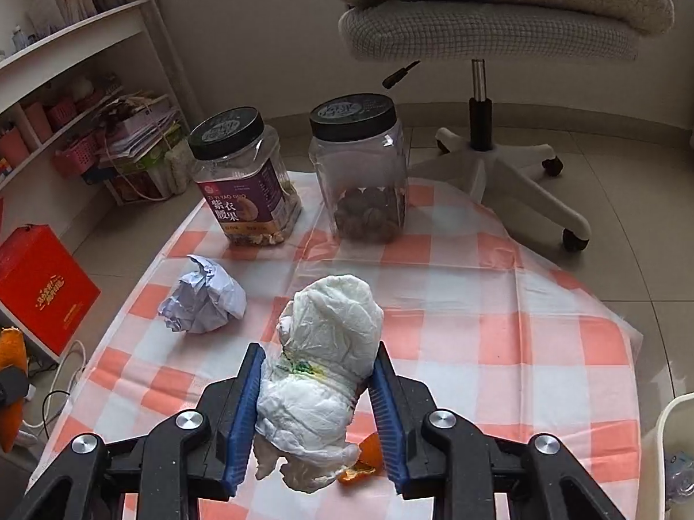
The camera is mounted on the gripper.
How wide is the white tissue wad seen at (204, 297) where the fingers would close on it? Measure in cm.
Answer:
7.0 centimeters
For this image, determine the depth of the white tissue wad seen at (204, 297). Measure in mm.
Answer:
364 millimeters
